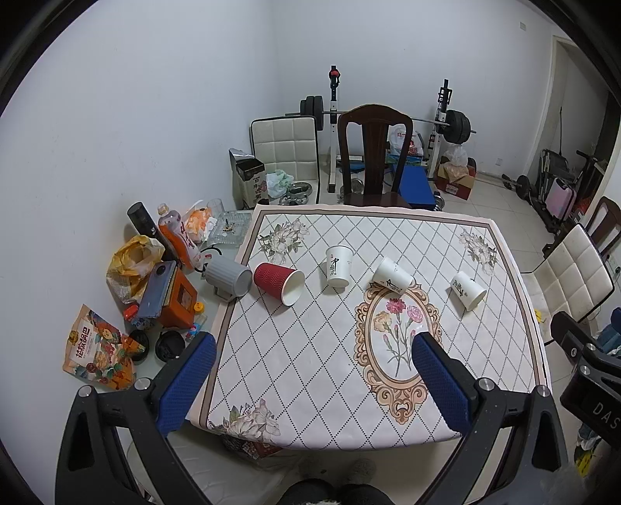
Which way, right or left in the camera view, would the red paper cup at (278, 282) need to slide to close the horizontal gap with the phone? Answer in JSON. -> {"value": "left"}
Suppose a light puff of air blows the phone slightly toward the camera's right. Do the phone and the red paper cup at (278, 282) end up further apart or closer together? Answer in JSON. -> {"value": "closer together"}
